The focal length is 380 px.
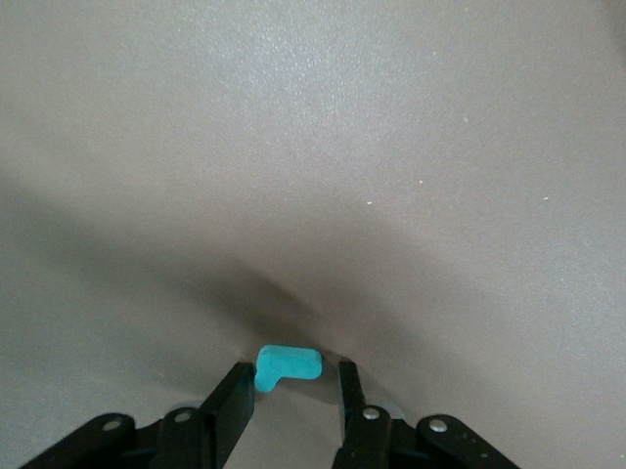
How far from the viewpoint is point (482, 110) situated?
139 mm

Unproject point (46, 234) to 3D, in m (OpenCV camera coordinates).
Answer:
(-0.100, -0.002, 0.139)

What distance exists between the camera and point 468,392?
0.525 feet

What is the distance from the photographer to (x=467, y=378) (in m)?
0.159

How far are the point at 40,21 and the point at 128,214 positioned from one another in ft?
0.226

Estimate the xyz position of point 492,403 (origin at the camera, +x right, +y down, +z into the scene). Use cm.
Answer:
(7.6, 7.1, 16.1)

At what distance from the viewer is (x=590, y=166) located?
5.68 inches

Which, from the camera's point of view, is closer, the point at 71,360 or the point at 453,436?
the point at 453,436

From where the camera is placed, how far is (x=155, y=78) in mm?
131

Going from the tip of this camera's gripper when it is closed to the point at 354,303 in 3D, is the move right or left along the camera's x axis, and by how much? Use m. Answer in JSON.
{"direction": "right", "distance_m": 0.026}

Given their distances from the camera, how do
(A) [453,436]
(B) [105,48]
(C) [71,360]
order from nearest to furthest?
(A) [453,436]
(B) [105,48]
(C) [71,360]

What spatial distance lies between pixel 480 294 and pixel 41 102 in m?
0.178

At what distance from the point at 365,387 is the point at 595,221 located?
0.113 m

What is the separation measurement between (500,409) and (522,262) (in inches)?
2.59

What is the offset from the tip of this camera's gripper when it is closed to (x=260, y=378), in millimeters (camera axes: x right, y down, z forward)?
(-11, -8, -18)

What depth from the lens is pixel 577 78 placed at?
0.453ft

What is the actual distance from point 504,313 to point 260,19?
0.145 meters

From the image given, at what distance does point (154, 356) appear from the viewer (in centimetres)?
15.0

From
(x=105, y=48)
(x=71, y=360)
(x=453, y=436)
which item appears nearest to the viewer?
(x=453, y=436)

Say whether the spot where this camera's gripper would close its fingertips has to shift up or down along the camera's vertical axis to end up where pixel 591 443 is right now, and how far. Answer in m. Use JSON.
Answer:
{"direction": "down", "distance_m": 0.029}

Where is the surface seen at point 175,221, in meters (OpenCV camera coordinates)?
(-0.052, -0.007, 0.141)

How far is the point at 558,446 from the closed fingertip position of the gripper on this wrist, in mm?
122

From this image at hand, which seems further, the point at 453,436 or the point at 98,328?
the point at 98,328

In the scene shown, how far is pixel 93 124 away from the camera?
13.3 centimetres

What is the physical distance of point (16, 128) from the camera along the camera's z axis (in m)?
0.132
